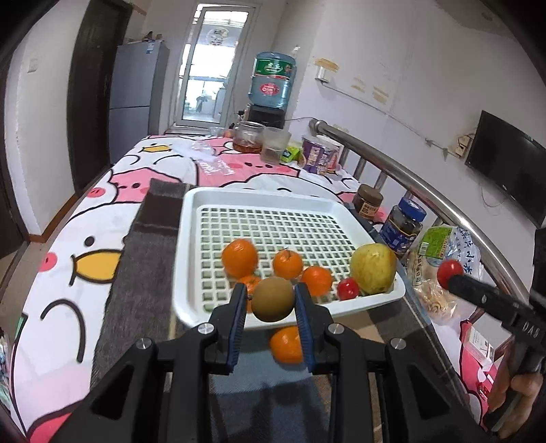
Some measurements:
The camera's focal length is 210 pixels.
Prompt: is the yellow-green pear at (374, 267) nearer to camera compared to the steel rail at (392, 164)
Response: Yep

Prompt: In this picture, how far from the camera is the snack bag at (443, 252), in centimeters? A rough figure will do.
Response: 27 cm, roughly.

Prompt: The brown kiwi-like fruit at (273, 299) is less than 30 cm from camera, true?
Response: Yep

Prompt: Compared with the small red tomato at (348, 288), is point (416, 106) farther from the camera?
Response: Yep

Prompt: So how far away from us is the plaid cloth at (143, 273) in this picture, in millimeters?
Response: Depth: 223 mm.

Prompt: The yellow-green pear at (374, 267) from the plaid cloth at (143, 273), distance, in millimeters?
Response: My estimate is 291 mm.

